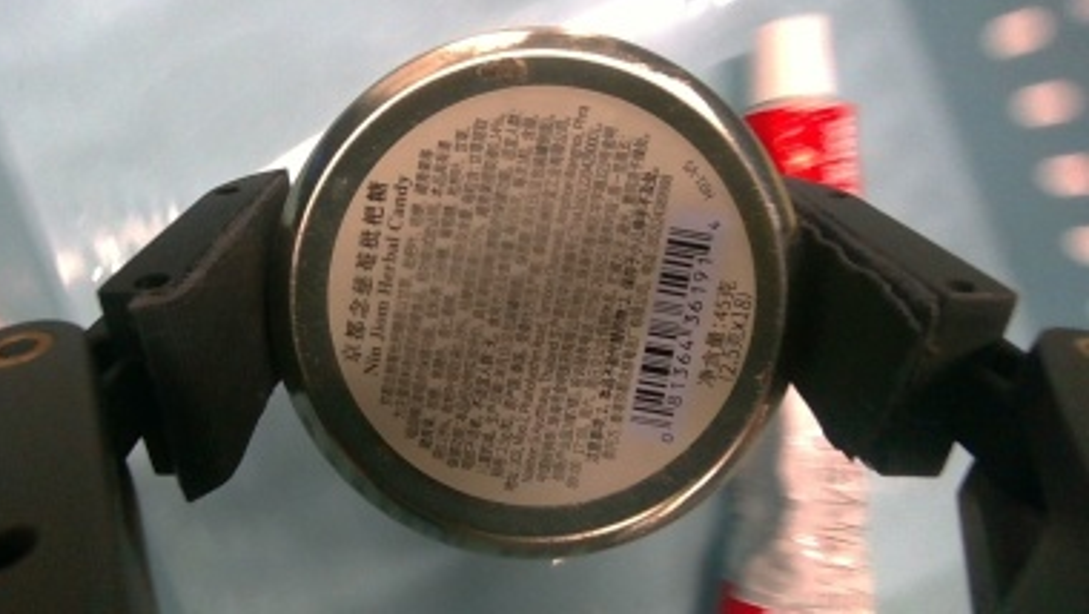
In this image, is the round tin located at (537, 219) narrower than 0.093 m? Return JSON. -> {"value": true}
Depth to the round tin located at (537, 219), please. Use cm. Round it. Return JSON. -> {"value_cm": 7}
